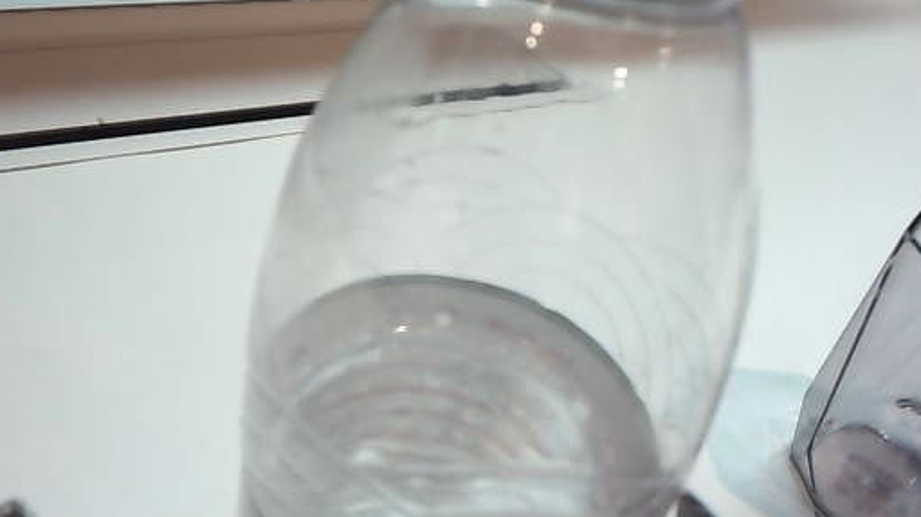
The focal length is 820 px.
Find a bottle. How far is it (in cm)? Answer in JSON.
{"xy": [505, 274], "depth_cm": 36.3}
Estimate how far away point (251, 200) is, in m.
0.374
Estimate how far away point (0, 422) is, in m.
0.260
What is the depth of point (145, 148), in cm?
39.2
